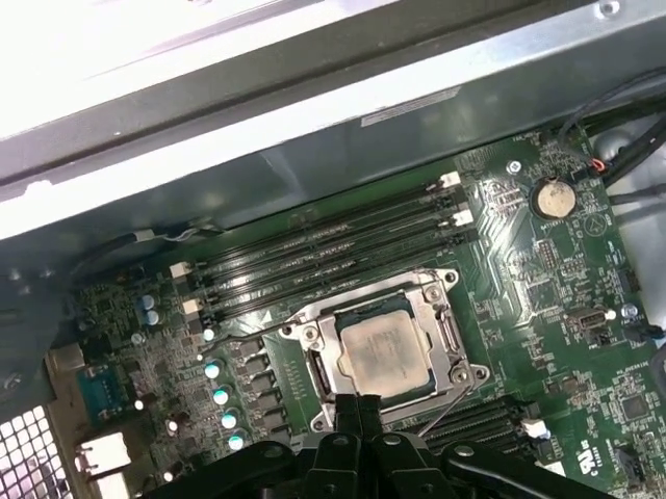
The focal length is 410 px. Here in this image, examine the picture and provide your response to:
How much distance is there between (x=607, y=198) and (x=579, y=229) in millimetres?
23

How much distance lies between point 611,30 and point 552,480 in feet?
0.319

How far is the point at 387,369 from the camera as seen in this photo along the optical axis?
0.219 metres

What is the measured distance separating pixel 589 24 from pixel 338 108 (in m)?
0.051

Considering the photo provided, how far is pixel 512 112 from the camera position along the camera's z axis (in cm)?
17.3

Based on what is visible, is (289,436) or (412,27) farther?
(289,436)

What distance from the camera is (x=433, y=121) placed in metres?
0.148

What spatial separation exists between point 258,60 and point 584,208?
212mm

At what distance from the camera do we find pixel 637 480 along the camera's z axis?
0.223 metres

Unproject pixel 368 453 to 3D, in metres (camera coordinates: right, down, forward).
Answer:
(0.011, 0.056, 0.116)

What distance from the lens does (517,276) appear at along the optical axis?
225mm

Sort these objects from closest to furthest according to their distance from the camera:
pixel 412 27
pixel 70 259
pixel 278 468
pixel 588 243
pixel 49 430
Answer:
pixel 412 27 → pixel 278 468 → pixel 70 259 → pixel 49 430 → pixel 588 243

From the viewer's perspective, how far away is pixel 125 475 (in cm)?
20.5

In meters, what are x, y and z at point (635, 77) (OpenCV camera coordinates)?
(0.136, -0.079, 0.182)

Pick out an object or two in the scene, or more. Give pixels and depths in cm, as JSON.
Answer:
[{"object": "cpu", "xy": [384, 355], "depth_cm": 21.9}, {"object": "cover", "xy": [450, 333], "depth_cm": 22.0}]

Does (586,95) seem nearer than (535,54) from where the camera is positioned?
No

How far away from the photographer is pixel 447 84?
7.9 cm

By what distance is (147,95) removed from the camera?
0.078 m
